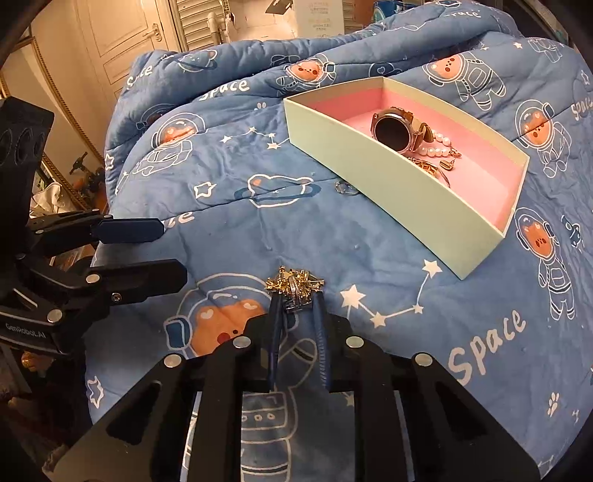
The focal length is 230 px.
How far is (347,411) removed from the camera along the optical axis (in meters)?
0.084

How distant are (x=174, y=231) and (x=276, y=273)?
8.8 centimetres

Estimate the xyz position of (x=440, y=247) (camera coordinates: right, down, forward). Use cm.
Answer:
(9.0, 0.5, 12.2)

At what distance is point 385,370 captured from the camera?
0.203 ft

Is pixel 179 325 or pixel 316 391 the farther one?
pixel 179 325

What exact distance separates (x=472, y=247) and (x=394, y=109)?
17.5cm

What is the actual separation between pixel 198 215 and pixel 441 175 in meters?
0.214

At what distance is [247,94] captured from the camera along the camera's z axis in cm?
25.7

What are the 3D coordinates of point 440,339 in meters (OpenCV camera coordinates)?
(0.080, 0.056, 0.100)

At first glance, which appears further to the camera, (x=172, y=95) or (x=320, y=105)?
(x=172, y=95)

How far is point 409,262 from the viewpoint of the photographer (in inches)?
5.12

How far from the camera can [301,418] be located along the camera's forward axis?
0.275ft

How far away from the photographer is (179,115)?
0.235 m

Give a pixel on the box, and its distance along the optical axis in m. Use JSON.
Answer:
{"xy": [404, 185], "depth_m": 0.124}

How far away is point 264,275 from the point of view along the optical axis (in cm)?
13.3

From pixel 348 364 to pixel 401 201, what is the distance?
0.105 meters

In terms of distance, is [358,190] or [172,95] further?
[172,95]

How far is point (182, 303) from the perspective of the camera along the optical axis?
0.400 ft
